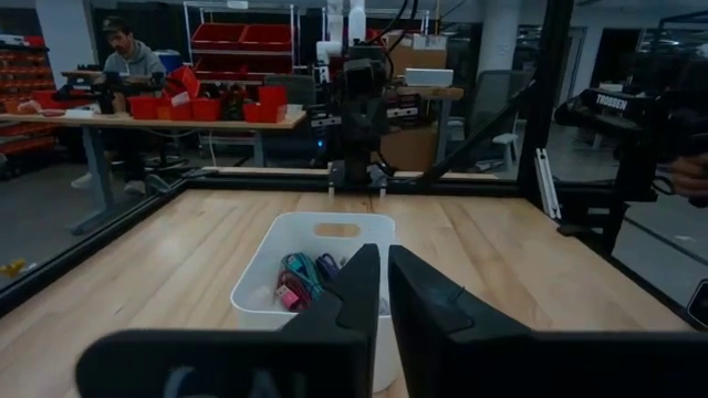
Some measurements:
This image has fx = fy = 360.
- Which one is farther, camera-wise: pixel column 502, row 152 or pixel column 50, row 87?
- pixel column 50, row 87
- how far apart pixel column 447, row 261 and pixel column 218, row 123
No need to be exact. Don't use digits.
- one hundred ninety-one centimetres
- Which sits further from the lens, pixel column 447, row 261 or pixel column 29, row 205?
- pixel column 29, row 205
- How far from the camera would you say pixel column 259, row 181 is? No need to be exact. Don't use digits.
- seventy-seven centimetres
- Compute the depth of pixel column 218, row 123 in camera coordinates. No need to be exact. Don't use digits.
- two hundred seven centimetres
